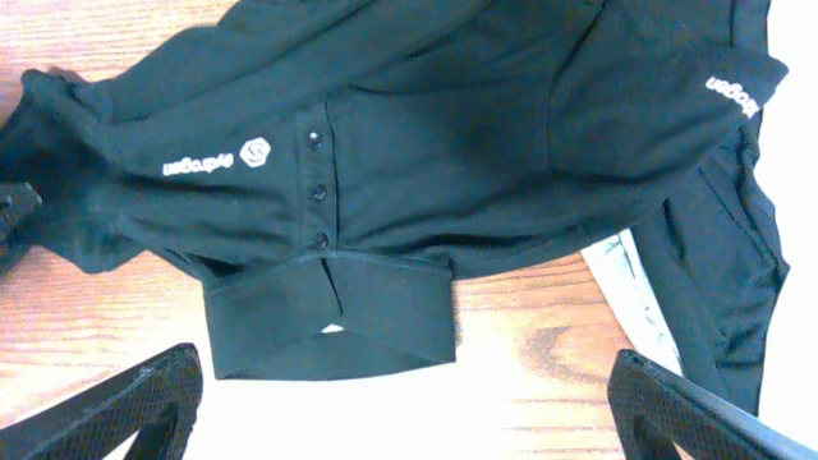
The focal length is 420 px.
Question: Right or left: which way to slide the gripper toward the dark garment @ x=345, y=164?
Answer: Confirmed: left.

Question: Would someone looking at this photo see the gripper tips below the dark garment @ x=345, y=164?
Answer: Yes.

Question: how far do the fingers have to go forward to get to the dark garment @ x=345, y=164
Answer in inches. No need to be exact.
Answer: Still 10 in.

